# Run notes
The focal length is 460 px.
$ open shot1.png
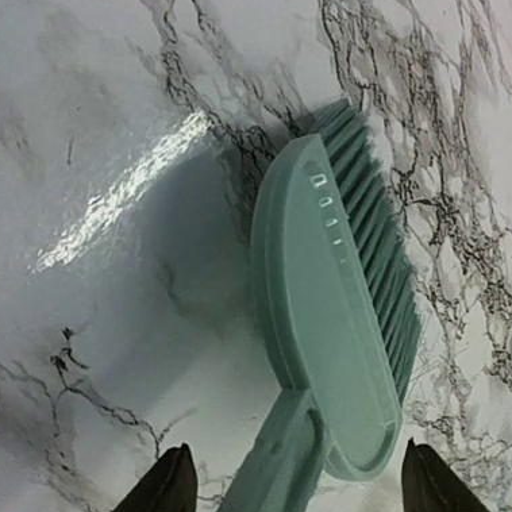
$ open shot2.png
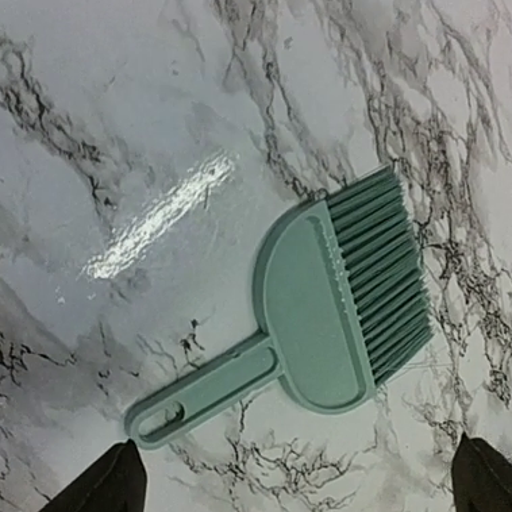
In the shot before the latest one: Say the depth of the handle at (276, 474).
About 9.3 centimeters from the camera.
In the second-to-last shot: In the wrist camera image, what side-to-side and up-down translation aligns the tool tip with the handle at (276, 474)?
Slide 0.5 centimeters left and 0.1 centimeters down.
